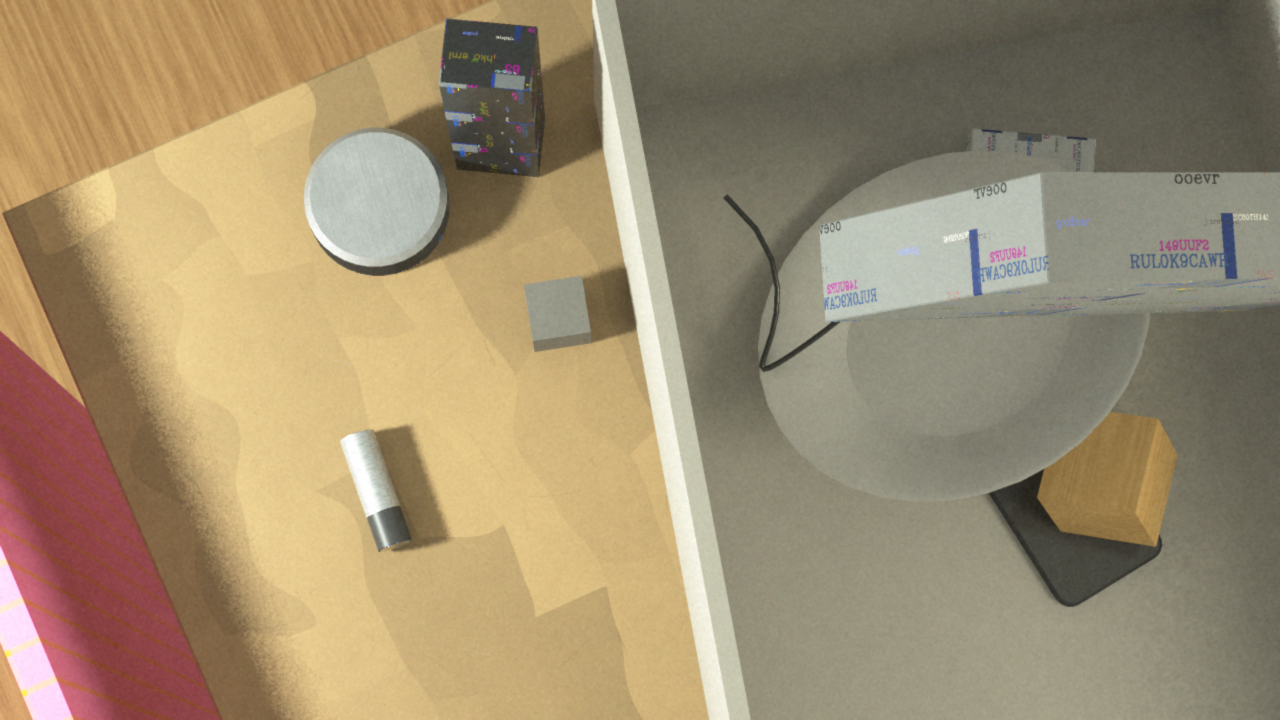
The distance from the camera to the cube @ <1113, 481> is 155 cm.
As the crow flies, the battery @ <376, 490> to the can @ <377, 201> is 17 cm.
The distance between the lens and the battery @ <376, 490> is 161 cm.
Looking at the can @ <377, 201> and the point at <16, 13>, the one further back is the point at <16, 13>.
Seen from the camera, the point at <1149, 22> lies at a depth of 169 cm.
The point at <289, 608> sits 162 cm from the camera.
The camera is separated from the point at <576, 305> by 162 cm.
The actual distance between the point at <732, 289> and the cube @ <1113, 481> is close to 26 cm.
